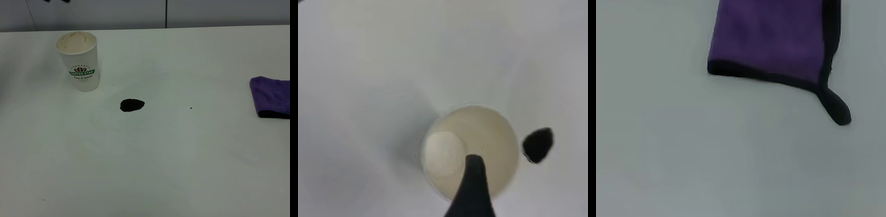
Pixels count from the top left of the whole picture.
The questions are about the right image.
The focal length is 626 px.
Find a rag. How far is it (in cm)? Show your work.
Position in the image: (775, 33)
Opposite edges: (713, 35), (832, 56)
Apparent size = sqrt((832 - 713)**2 + (56 - 35)**2) = 121 px
Real size ~ 11.1 cm
Depth = focal length * real size / apparent size = 626 * 11.1 / 121 = 57.4 cm
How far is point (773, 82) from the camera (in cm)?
56.4
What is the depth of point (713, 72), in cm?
56.8
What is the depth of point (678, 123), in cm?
54.0
